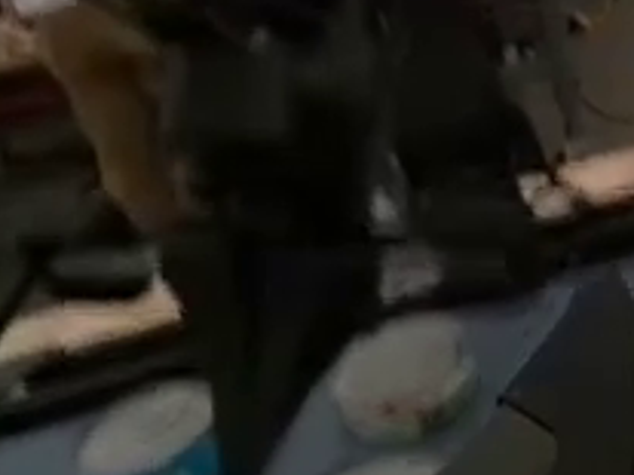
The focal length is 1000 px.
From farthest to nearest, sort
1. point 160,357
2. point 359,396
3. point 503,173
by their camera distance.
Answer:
point 160,357 → point 503,173 → point 359,396

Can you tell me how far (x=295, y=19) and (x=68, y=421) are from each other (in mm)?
431

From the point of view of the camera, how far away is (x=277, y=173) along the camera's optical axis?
358 mm

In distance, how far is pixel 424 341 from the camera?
0.605 m

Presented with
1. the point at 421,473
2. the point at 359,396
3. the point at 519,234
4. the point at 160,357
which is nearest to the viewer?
the point at 519,234

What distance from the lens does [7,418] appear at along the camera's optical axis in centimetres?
73.2

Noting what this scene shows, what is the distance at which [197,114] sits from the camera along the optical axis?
34.6 cm

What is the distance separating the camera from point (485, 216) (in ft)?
1.112

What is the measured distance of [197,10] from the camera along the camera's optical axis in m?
0.362

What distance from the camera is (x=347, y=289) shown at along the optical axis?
360 millimetres

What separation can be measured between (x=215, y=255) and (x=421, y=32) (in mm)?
315

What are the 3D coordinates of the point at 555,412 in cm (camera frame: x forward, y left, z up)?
(7.3, -1.8, -1.3)

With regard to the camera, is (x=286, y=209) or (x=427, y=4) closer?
(x=286, y=209)

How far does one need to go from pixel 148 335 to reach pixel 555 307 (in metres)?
0.306

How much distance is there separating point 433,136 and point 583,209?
145 millimetres

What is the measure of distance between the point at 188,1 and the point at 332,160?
75mm

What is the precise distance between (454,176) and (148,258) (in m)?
0.281

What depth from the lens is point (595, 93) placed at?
133.16 inches

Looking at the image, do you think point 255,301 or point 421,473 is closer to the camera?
point 255,301

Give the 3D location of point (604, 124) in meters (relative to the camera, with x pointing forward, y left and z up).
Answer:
(3.084, -0.919, 0.361)

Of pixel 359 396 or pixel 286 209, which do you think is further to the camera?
pixel 359 396

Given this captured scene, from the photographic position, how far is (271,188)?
363 millimetres

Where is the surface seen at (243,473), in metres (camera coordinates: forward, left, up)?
(0.345, 0.022, -0.077)
